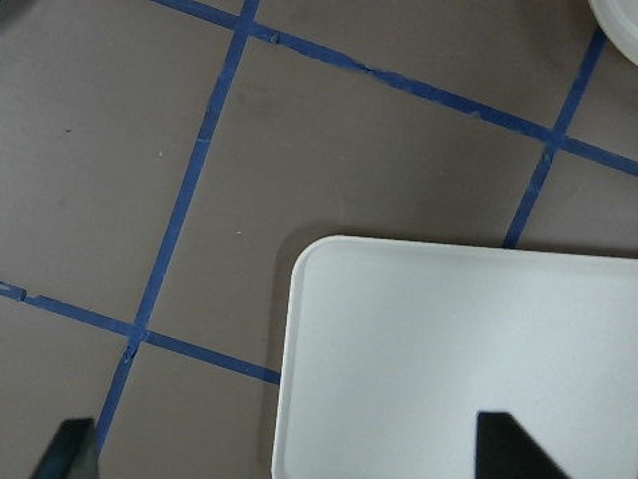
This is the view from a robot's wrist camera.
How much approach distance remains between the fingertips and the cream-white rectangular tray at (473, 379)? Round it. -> Estimated 0.30 m.
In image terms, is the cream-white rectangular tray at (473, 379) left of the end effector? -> No.
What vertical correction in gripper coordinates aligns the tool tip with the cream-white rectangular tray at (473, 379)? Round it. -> Shift 0.11 m down.
